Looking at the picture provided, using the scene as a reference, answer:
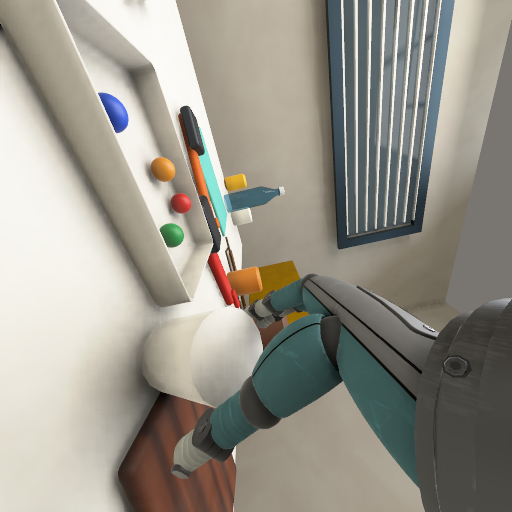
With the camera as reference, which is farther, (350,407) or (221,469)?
(350,407)

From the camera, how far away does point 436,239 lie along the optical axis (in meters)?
1.584

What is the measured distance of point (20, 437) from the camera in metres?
0.084

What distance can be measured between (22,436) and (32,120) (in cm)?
15.4

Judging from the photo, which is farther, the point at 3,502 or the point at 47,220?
the point at 47,220

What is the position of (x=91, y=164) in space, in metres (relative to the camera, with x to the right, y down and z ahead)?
(-0.108, -0.060, 0.139)

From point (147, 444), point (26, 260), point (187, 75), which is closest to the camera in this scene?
point (26, 260)

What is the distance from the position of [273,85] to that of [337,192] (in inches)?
27.30

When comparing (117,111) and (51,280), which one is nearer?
(51,280)

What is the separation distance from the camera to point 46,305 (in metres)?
0.103

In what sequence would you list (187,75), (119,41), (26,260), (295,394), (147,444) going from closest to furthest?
(295,394)
(26,260)
(147,444)
(119,41)
(187,75)

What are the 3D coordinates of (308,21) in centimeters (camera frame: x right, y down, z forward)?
(25.6, -114.3, 102.4)

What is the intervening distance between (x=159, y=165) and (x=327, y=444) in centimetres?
158.5

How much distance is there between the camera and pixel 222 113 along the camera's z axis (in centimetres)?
117.3

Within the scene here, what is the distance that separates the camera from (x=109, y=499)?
0.113 meters

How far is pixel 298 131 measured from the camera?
4.031ft

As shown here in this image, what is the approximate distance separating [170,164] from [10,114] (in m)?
0.133

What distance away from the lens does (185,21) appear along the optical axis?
1.004m

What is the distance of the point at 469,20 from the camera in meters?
1.050

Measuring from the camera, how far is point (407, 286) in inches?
69.61

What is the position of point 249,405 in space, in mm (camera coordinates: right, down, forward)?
(-2, 55, 78)

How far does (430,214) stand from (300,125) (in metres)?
1.121

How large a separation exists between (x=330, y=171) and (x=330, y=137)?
19.1 centimetres
